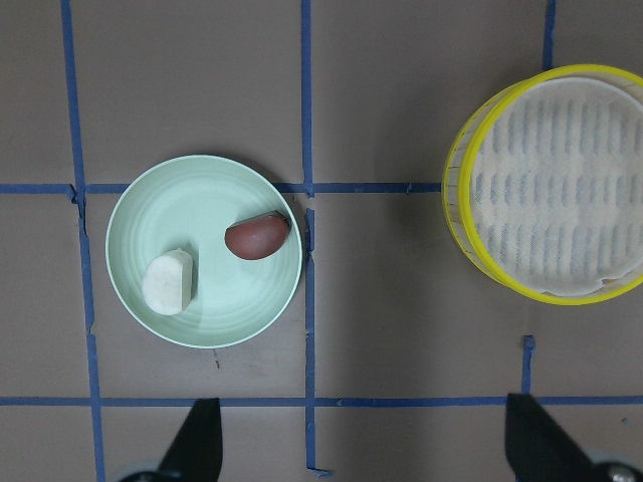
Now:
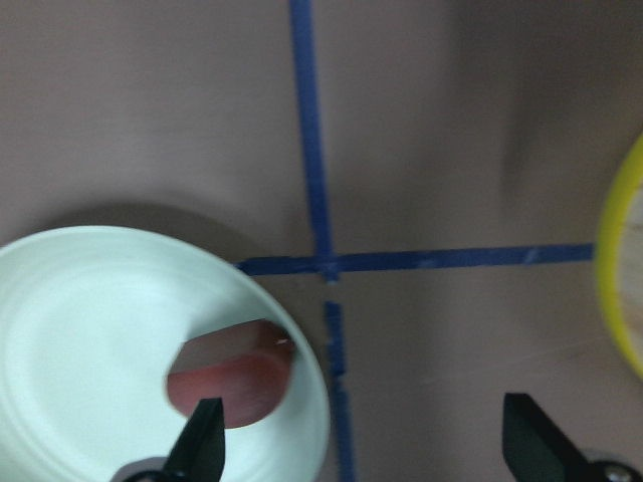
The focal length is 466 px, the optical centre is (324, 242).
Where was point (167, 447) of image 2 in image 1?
[218, 286]
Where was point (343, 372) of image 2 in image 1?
[312, 249]
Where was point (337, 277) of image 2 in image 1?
[313, 195]
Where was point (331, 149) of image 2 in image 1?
[313, 130]
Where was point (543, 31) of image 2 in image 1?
[410, 83]
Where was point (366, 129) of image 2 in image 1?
[330, 122]
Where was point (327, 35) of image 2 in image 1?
[314, 80]
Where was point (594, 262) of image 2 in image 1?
[441, 192]
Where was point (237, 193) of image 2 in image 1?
[268, 149]
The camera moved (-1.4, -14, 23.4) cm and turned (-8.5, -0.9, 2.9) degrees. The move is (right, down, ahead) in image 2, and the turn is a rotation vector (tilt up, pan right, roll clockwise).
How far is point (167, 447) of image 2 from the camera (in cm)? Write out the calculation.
In image 1: (218, 286)
Lens distortion: small
Corrected for the turn = (218, 286) rotated by (8.5, 0.9, -2.9) degrees = (227, 222)
Disparity in y = 222 - 447 = -225 px
Pixels from centre = 222 - 242 = -20 px
Depth = (focal length * move down - pixels from centre * move ahead) / disparity = (466 * (-14) - (-20) * 23.4) / (-225) = (-6524 - (-468)) / (-225) = -6056 / (-225) = 26.9 cm
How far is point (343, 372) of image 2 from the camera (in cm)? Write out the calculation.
In image 1: (312, 249)
Lens distortion: small
Corrected for the turn = (312, 249) rotated by (8.5, 0.9, -2.9) degrees = (318, 180)
Disparity in y = 180 - 372 = -192 px
Pixels from centre = 180 - 242 = -62 px
Depth = (focal length * move down - pixels from centre * move ahead) / disparity = (466 * (-14) - (-62) * 23.4) / (-192) = (-6524 - (-1450.8)) / (-192) = -5073.2 / (-192) = 26.4 cm
